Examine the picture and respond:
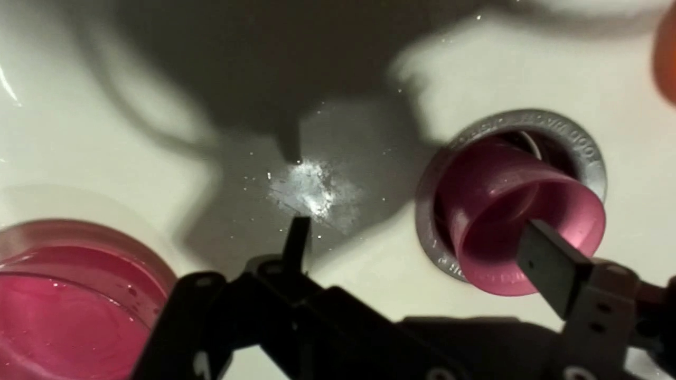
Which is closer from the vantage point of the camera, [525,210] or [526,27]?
[526,27]

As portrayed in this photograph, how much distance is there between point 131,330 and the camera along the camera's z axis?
0.722ft

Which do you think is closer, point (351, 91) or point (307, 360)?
point (307, 360)

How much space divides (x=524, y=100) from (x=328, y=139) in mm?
102

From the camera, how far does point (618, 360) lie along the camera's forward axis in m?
0.073

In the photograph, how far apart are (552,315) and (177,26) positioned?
276mm

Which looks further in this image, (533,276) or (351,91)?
(351,91)

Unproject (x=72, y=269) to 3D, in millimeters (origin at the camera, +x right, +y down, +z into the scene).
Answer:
(-124, 37, 181)

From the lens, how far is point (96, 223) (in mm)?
206

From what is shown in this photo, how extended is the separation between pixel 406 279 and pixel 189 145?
14.6cm

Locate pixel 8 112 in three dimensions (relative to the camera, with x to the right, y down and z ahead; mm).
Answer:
(-155, -37, 181)

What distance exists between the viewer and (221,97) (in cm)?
18.8

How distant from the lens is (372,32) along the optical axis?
181 mm

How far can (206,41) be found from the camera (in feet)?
0.581

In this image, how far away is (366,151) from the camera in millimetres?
203

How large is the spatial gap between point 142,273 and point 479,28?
20.8 cm

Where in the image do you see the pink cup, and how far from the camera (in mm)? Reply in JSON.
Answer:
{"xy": [496, 216], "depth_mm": 225}

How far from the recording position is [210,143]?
0.642ft
